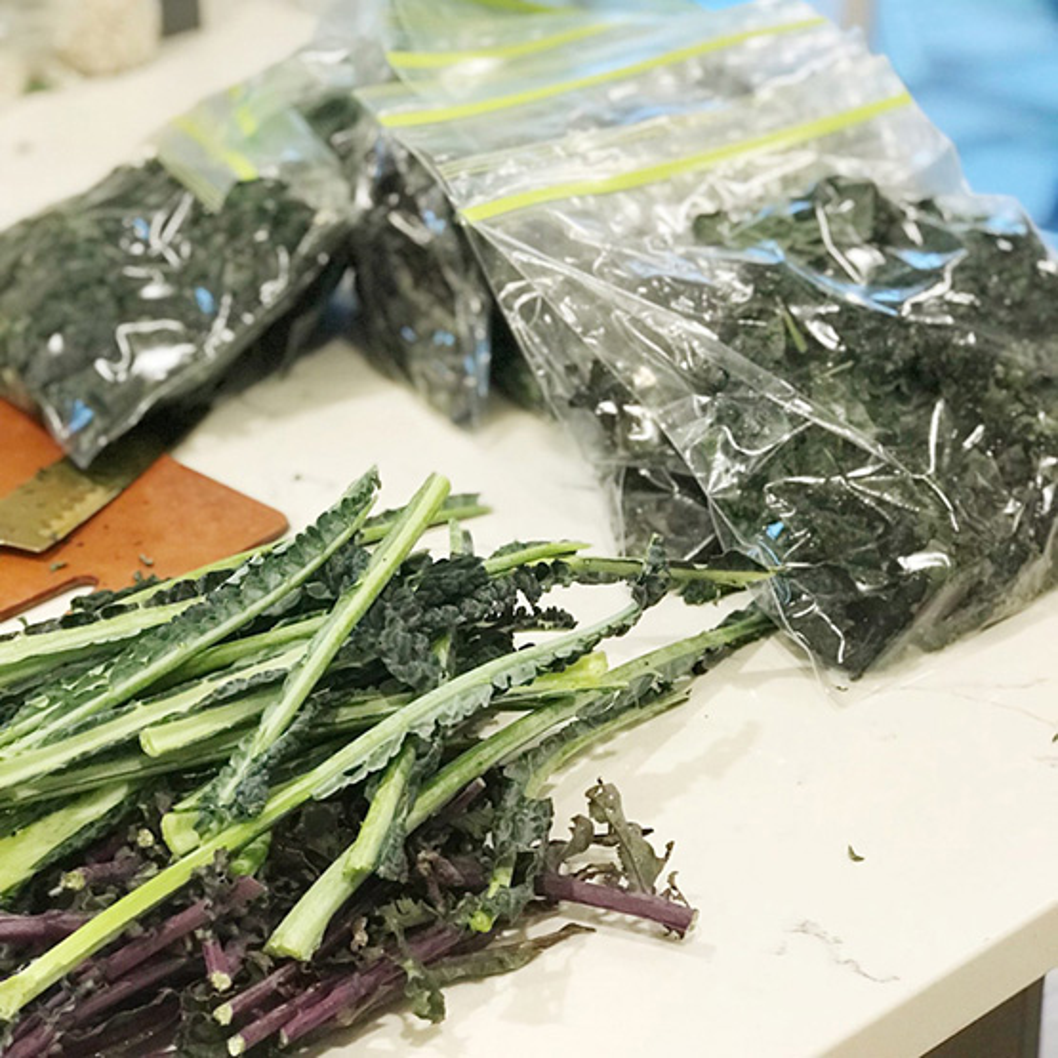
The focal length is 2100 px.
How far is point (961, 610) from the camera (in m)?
1.028
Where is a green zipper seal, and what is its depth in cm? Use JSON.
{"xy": [689, 164], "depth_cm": 120.2}
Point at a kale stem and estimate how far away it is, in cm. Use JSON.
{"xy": [332, 635], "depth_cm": 88.5}
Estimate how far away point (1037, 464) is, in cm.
105.0
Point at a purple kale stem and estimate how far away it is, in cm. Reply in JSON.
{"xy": [370, 982], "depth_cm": 84.0}
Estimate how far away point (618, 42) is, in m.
1.312
